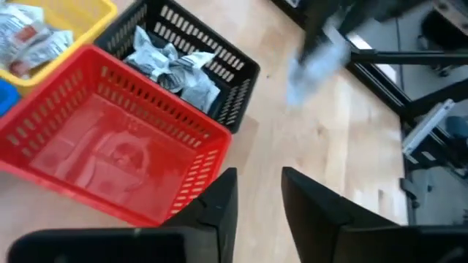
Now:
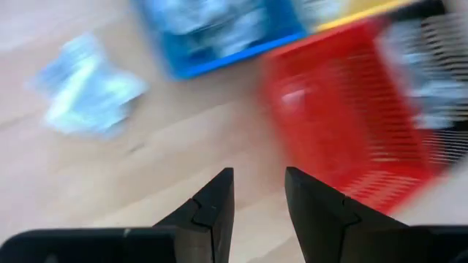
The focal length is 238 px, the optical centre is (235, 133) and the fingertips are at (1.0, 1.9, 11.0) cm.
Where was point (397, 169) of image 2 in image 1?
[207, 147]
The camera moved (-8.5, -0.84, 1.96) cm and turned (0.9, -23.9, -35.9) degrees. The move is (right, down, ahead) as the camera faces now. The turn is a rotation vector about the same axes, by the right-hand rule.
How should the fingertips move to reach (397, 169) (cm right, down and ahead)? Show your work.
In image 1: (207, 147)
Lens distortion: small
Without the rotation = (207, 147) rotated by (-0.9, 23.9, 35.9) degrees = (298, 163)
Parallax in x = 298 - 397 = -99 px
Pixels from centre = 298 - 235 = 63 px
Depth = (focal length · move right - pixels from centre · move ahead) / parallax = (238 · (-8.5) - 63 · 1.96) / (-99) = (-2023 - 123.48) / (-99) = -2146.48 / (-99) = 21.7 cm
Right of the camera ≈ 15.0 cm
Down from the camera ≈ 3.3 cm
From the fingertips = (right, down, depth) - fingertips = (15.0, 3.3, 21.7) - (1.0, 1.9, 11.0) = (14.0, 1.4, 10.7) cm
Is that point where the fingertips would close? no
